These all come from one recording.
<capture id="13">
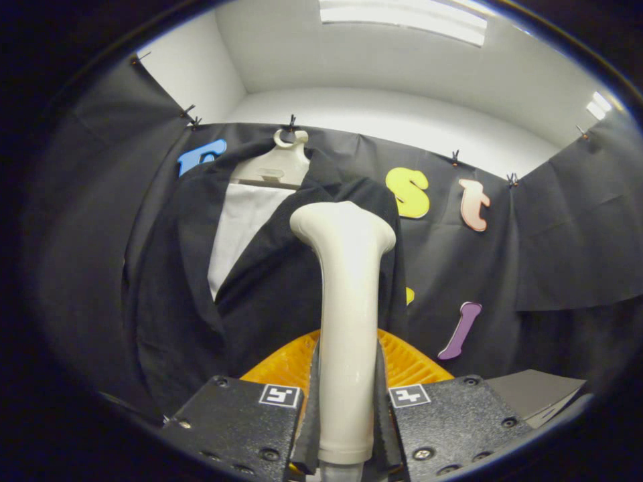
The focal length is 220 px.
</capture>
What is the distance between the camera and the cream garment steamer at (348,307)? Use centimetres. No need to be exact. approx. 12 centimetres
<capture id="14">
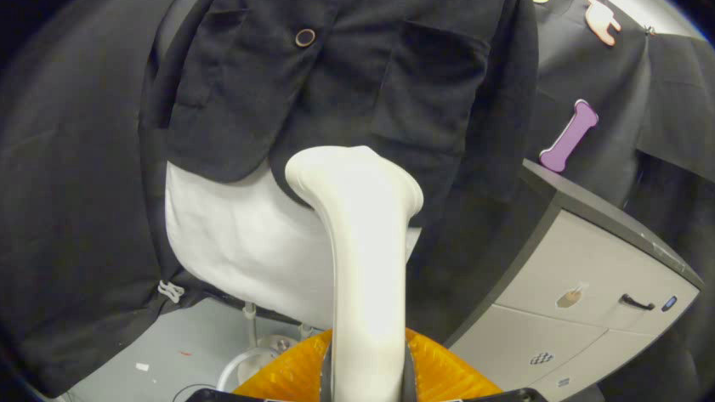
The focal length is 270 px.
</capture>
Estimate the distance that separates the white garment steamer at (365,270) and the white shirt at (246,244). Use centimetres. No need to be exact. approx. 22 centimetres
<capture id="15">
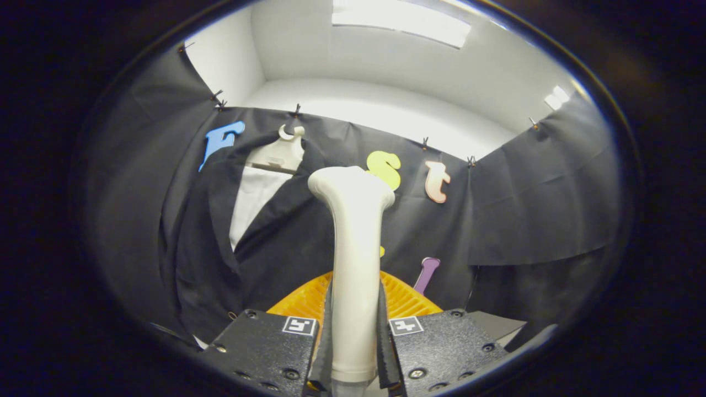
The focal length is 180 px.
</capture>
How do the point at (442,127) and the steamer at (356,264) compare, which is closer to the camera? the steamer at (356,264)
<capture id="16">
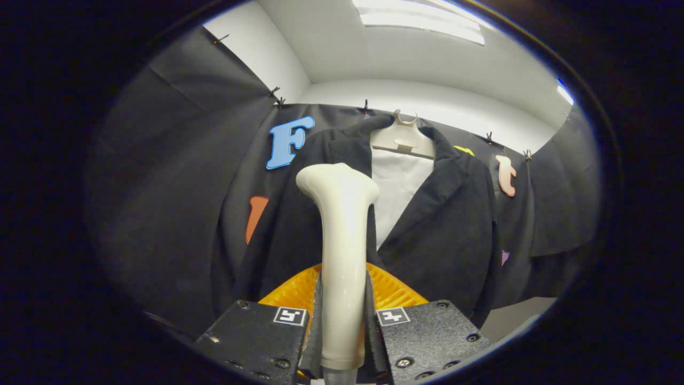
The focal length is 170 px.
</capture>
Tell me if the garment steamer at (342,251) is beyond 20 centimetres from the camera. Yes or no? no
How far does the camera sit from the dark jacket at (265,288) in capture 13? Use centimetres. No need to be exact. approx. 24 centimetres
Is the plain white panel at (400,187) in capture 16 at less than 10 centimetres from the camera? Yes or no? no
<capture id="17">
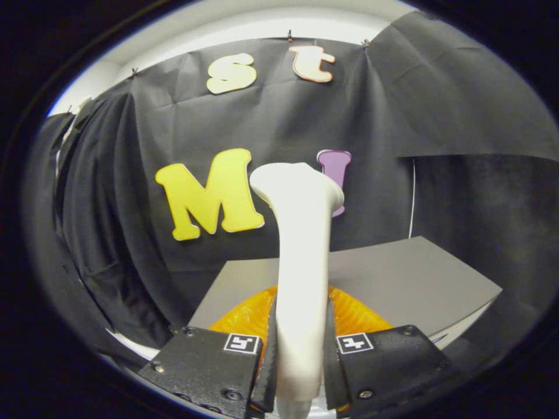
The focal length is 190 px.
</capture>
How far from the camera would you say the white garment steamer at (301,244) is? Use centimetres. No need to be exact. approx. 13 centimetres
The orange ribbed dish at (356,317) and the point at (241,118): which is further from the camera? the point at (241,118)
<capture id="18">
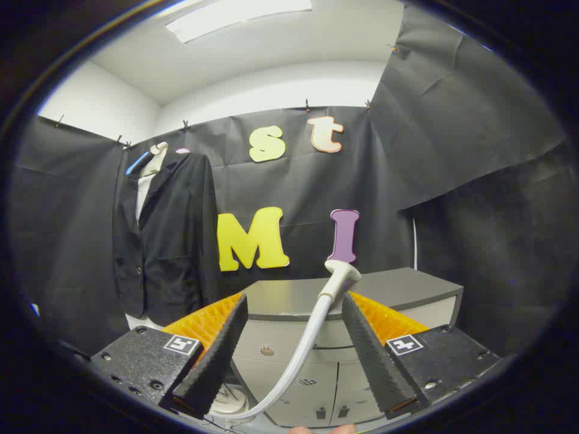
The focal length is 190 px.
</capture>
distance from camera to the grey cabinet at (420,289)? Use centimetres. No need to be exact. approx. 33 centimetres
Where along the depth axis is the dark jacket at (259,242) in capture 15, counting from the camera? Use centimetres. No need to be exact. approx. 26 centimetres
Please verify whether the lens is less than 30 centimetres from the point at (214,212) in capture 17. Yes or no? no
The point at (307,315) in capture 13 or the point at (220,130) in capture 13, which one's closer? the point at (307,315) in capture 13
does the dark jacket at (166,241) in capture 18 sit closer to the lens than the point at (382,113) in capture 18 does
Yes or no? yes
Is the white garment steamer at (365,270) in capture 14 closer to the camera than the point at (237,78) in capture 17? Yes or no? yes
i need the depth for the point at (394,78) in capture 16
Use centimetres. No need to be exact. approx. 152 centimetres
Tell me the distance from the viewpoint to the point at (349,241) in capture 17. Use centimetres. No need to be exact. approx. 76 centimetres
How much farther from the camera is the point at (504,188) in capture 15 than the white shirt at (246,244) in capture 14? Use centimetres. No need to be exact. 38 centimetres
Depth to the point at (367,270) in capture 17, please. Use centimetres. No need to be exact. approx. 32 centimetres
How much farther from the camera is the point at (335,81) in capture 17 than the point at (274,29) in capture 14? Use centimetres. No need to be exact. 30 centimetres
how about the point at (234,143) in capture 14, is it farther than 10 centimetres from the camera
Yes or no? yes
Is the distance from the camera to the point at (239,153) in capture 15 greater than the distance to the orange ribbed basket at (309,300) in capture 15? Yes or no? yes
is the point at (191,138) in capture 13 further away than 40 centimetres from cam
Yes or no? yes
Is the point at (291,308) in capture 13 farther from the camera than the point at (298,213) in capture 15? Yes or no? no
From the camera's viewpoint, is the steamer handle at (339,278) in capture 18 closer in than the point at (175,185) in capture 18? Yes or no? yes
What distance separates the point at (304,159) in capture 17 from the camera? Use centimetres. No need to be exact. approx. 63 centimetres
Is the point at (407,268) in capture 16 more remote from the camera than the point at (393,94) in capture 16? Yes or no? no
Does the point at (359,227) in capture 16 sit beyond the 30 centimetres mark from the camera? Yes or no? no
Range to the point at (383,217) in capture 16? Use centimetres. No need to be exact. approx. 24 centimetres
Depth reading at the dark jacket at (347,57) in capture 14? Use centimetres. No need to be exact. approx. 24 centimetres
